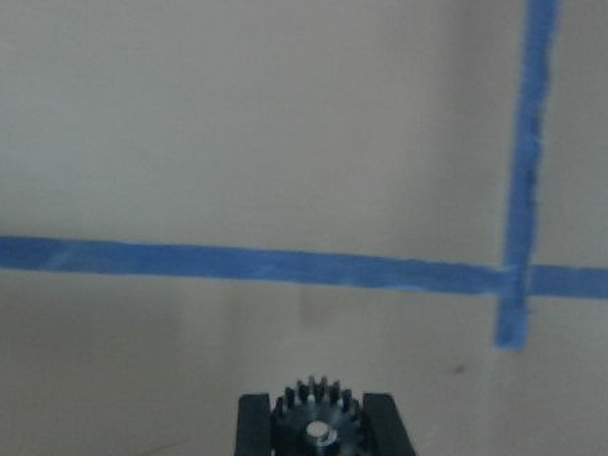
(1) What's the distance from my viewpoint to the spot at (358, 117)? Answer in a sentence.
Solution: The depth is 7.7in.
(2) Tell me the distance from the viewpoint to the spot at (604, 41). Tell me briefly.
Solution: About 7.8in from the camera.
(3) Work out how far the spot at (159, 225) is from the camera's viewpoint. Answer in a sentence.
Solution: The camera is 7.6in from the spot at (159, 225).
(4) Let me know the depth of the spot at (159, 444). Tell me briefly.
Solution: Around 8.1in.
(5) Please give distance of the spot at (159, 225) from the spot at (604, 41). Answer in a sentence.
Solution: My estimate is 5.8in.
